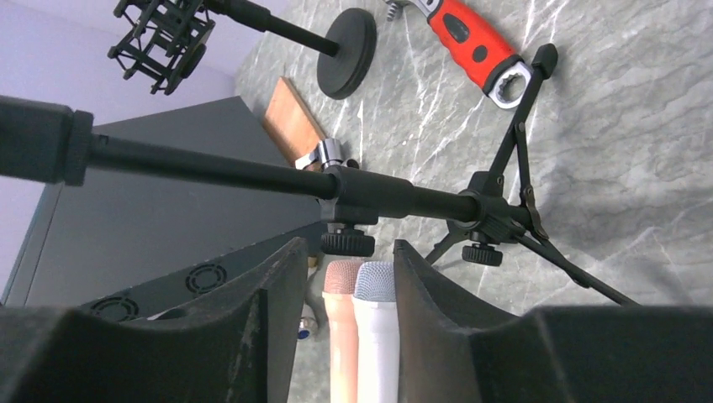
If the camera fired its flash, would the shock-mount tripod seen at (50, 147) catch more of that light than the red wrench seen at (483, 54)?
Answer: Yes
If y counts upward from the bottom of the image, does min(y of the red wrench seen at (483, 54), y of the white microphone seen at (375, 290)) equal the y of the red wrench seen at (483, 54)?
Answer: No
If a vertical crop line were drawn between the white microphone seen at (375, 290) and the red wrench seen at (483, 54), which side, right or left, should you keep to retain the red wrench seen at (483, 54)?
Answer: Right
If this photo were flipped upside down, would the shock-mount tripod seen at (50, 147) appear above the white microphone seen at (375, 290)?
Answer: No
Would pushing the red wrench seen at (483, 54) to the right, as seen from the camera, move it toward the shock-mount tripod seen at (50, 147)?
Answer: No
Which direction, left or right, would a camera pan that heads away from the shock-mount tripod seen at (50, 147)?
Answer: Right
